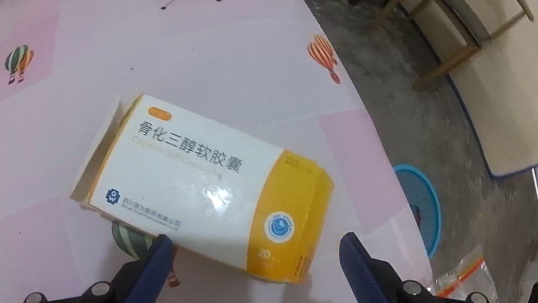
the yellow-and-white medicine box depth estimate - 139 mm
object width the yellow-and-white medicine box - 73 mm
